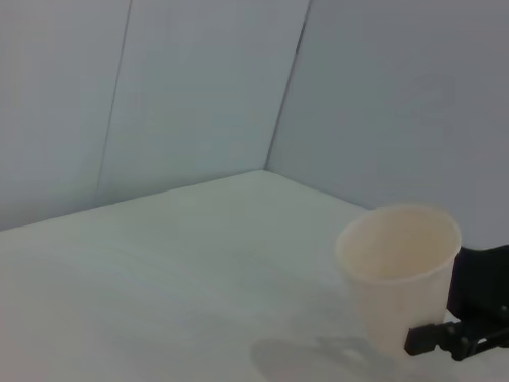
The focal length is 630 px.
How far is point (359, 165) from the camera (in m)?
0.88
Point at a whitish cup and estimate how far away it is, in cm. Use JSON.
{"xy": [396, 253], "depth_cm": 42.1}
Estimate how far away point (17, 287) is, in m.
0.46
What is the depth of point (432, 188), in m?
0.83
